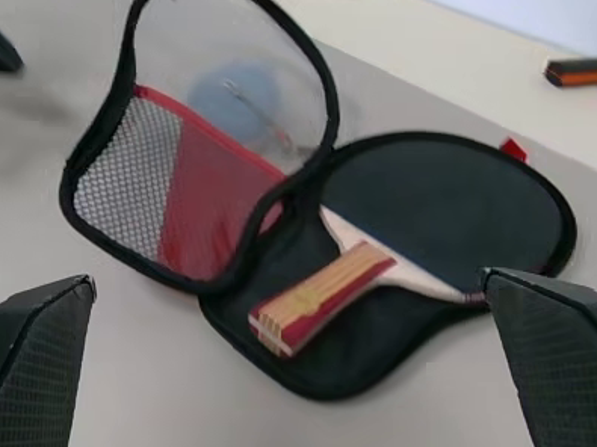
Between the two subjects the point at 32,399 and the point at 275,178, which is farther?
the point at 275,178

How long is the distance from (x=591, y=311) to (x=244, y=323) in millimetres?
258

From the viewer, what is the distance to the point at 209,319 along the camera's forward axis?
33.0 cm

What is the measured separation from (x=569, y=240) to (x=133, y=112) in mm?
290

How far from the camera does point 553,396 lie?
0.088 m

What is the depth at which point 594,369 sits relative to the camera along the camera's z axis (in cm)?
7.8

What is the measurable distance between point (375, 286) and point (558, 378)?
272 millimetres

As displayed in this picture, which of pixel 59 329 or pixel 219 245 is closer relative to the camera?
pixel 59 329

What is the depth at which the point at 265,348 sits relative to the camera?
317mm

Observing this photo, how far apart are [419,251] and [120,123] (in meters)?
0.200

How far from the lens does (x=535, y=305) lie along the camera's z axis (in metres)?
0.093

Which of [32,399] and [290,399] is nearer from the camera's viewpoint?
[32,399]

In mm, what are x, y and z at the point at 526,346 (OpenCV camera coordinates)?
(35, 19, 96)

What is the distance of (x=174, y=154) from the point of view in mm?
359

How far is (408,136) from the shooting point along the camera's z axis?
0.475 metres

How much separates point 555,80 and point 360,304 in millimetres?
377

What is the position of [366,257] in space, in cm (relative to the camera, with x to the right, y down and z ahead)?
(4.0, 2.1, 36.3)

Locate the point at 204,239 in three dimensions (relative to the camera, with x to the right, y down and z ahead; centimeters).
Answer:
(-5.6, 1.0, 35.3)

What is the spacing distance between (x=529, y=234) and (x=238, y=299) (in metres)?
0.201

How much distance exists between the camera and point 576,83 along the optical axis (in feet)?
1.995

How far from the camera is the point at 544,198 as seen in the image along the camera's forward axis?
43.8 cm
